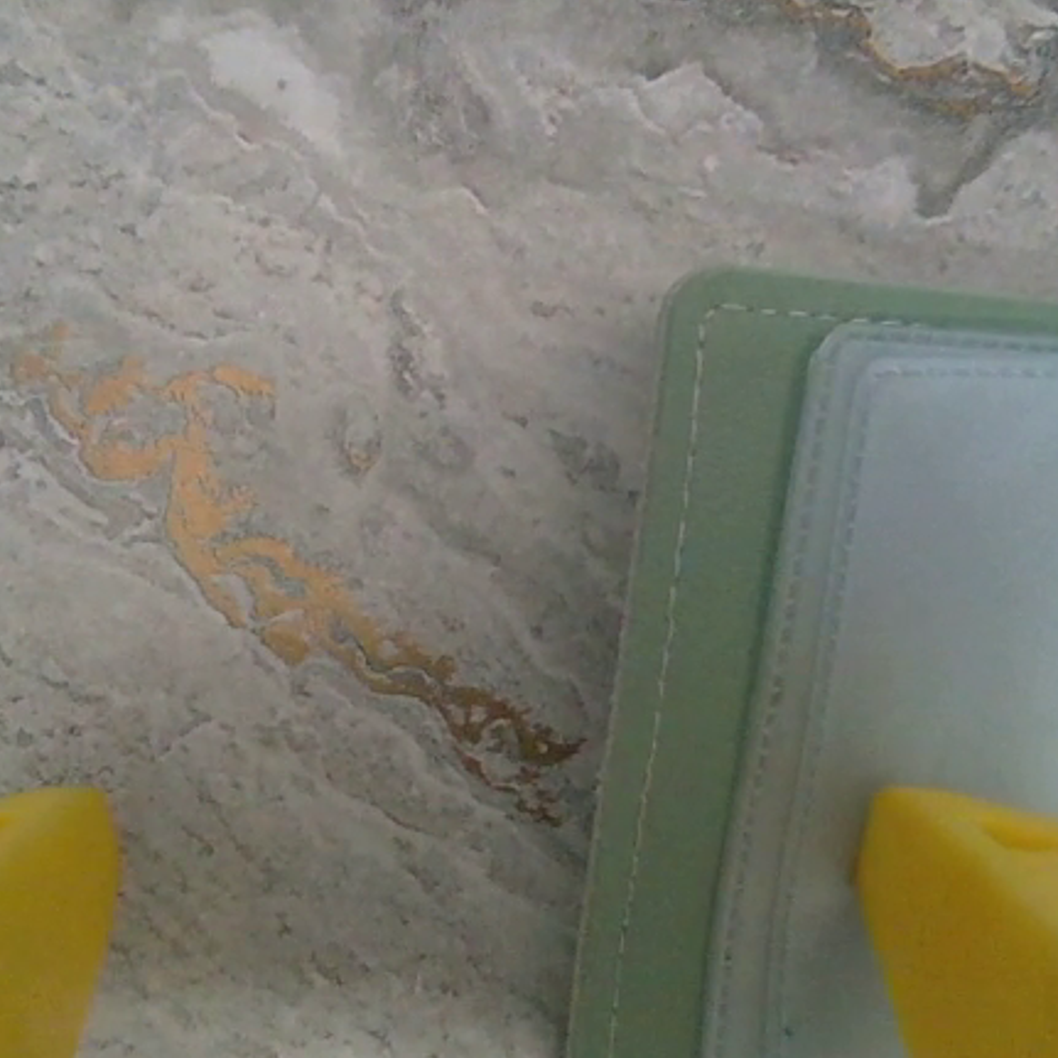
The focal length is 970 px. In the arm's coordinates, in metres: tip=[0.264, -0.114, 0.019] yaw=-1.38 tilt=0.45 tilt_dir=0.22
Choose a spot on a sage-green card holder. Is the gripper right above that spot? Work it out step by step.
Sage-green card holder: pixel (688, 629)
Spot straight below the gripper: (488, 815)
Error right in the picture ≈ 0.018 m
Error up in the picture ≈ 0.021 m
Picture right, in the arm's axes = (cos(yaw), sin(yaw)) = (cos(-1.38), sin(-1.38)) = (0.190, -0.982)
Picture up, in the arm's axes = (-sin(yaw), cos(yaw)) = (0.982, 0.190)
Move = error right · picture right + error up · picture up = 0.018 · (0.190, -0.982) + 0.021 · (0.982, 0.190) = (0.024, -0.014) m
New position = tip + move = (0.264, -0.114) + (0.024, -0.014) = (0.288, -0.128) m
Distance to move = √(0.024² + (-0.014)²) = 0.028 m
Lined up (within 0.02 m)? 0.028 ≥ 0.02, so no
